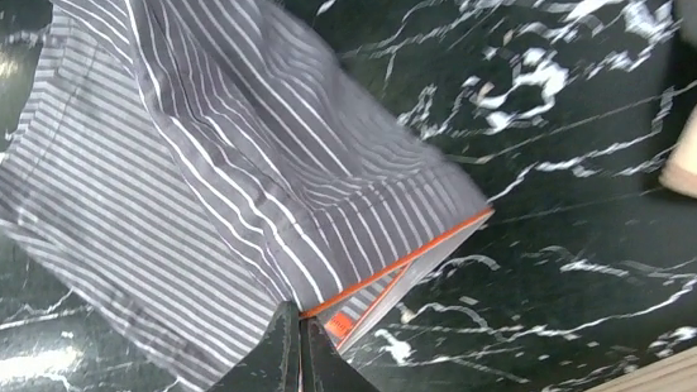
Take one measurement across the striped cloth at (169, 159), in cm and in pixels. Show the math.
Real size ≈ 20.6 cm
Edges: (58, 274), (302, 24)
Size in the image = √((302 − 58)² + (274 − 24)²) = 349 px
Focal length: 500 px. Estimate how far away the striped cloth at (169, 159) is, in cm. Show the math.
Depth = focal length × real size / size in the image = 500 × 20.6 / 349 = 29.5 cm
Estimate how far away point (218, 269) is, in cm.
28.0
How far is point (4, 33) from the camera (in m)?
0.308
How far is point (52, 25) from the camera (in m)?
0.299
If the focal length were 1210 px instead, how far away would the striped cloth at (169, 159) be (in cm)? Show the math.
Depth = focal length × real size / size in the image = 1210 × 20.6 / 349 = 71.4 cm
